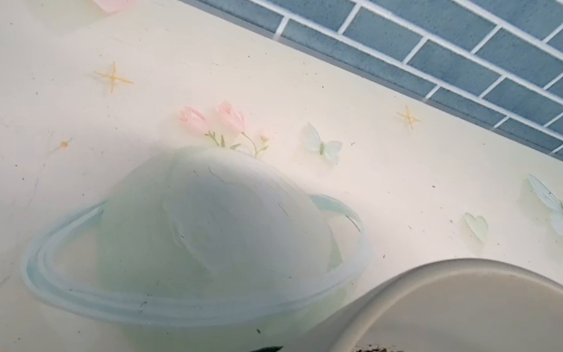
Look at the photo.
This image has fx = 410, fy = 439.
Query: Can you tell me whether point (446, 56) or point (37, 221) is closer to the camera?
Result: Point (37, 221)
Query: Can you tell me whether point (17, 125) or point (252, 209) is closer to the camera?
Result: Point (17, 125)
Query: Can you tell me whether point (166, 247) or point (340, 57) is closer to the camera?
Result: Point (166, 247)
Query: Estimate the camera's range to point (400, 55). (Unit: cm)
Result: 53.2 centimetres
